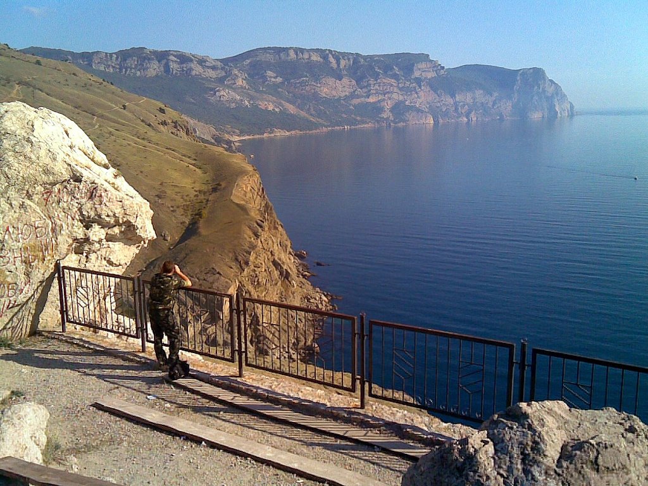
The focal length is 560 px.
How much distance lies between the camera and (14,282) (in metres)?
10.0

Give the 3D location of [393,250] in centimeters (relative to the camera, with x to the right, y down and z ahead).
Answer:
(679, 71, 5450)

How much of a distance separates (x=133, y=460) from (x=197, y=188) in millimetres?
47479

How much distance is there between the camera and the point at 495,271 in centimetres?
4500

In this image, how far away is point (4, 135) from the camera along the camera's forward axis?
417 inches

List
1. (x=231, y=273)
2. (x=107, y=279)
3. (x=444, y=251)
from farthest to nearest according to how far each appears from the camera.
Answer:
1. (x=444, y=251)
2. (x=231, y=273)
3. (x=107, y=279)

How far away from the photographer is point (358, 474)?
6227 mm

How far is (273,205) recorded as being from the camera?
79688 mm

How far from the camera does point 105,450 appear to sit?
667 cm

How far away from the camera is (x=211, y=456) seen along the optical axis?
654 cm

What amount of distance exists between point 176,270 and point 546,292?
35941mm

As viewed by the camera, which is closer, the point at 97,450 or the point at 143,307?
the point at 97,450

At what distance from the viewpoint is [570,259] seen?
4612cm

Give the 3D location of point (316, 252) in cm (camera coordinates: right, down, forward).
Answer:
(-75, 94, 5759)

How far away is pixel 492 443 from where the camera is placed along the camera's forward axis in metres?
3.99

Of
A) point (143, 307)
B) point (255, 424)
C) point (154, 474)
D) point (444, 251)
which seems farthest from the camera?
point (444, 251)

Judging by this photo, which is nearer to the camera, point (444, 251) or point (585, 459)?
point (585, 459)

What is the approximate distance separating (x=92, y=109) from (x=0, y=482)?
275 ft

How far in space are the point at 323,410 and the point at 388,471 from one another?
62.3 inches

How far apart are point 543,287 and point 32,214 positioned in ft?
122

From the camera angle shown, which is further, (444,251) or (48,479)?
(444,251)

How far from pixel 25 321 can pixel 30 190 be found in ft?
8.02

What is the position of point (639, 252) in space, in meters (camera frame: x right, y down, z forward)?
(25.86, 0.75, 46.00)
